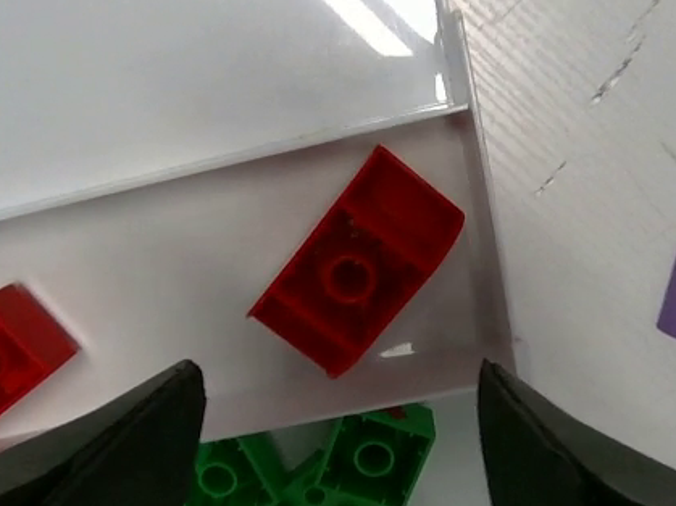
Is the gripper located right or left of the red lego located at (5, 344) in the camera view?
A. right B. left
A
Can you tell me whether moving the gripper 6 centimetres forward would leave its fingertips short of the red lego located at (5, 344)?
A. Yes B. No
B
